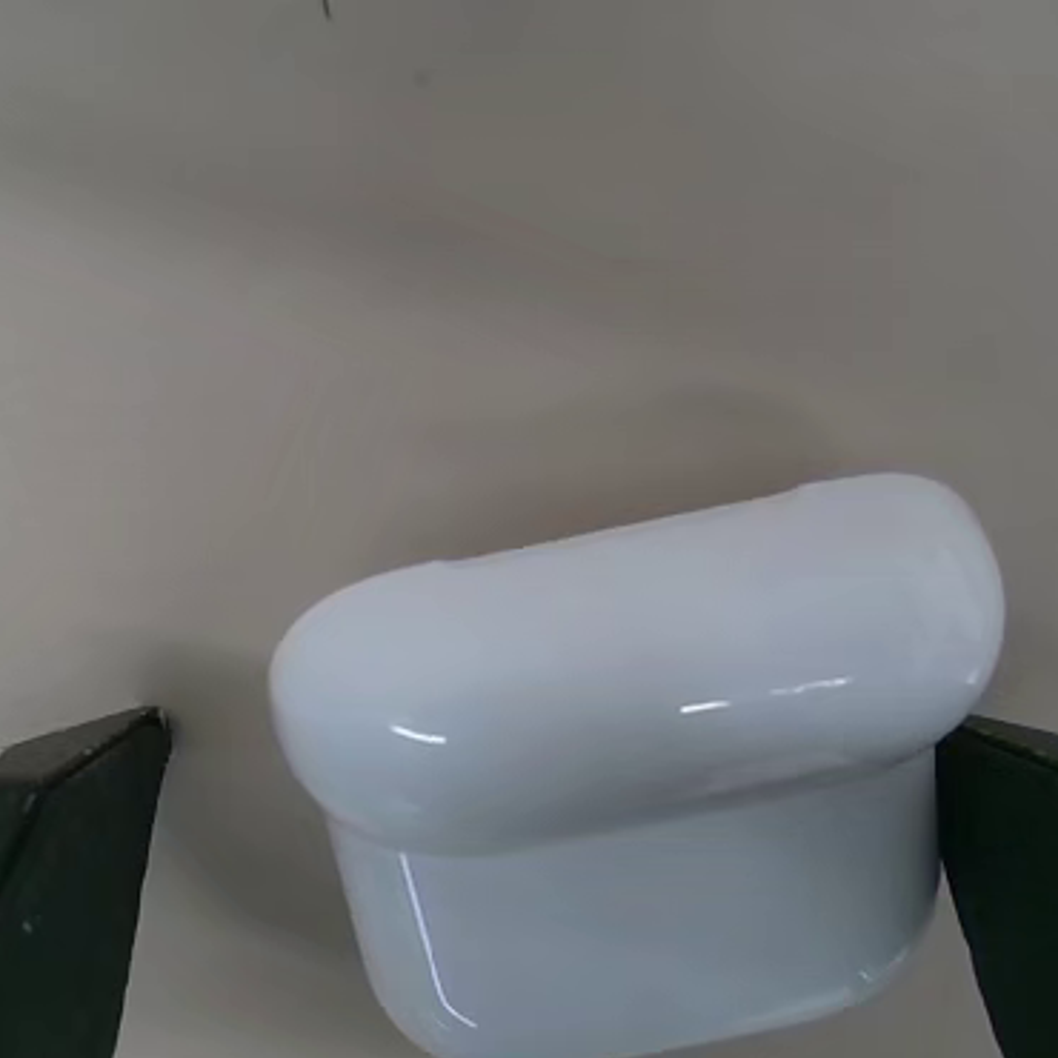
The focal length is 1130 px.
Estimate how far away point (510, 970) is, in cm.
8.9
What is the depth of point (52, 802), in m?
0.08
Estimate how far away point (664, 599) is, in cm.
7.7
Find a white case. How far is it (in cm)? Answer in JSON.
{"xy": [639, 773], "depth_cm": 7.5}
